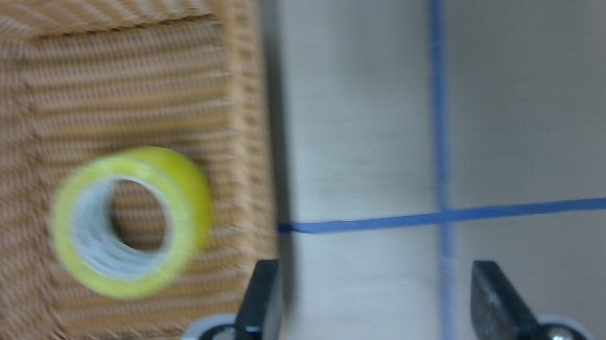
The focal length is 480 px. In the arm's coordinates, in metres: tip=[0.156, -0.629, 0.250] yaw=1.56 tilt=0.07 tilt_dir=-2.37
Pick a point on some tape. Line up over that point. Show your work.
Tape: at (121, 271)
Spot straight below the gripper: (369, 161)
Gap right in the picture ~ -0.194 m
Gap up in the picture ~ -0.077 m
Picture right, in the arm's axes = (cos(yaw), sin(yaw)) = (cos(1.56), sin(1.56)) = (0.011, 1.000)
Picture up, in the arm's axes = (-sin(yaw), cos(yaw)) = (-1.000, 0.011)
Move = gap right * picture right + gap up * picture up = -0.194 * (0.011, 1.000) + (-0.077) * (-1.000, 0.011) = (0.075, -0.195) m
Target = tip + move = (0.156, -0.629) + (0.075, -0.195) = (0.231, -0.824) m
Length of the move = sqrt(0.075**2 + (-0.195)**2) = 0.209 m
Lined up to begin with (within 0.02 m)? 0.209 >= 0.02, so no
